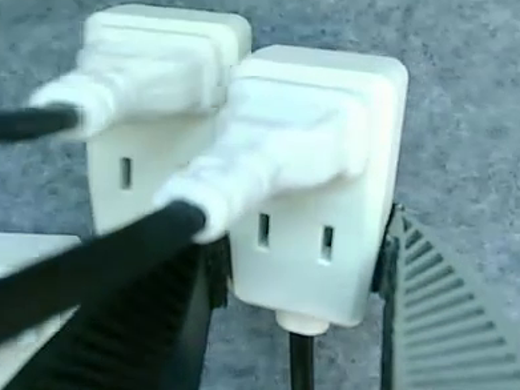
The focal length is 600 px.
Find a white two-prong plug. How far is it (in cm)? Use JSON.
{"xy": [330, 131], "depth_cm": 9.2}
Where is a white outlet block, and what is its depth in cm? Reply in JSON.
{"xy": [132, 157], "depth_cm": 10.9}
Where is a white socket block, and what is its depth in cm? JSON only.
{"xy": [303, 250], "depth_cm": 11.1}
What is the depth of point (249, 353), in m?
0.144
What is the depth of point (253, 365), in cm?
14.4
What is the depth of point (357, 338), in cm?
13.9
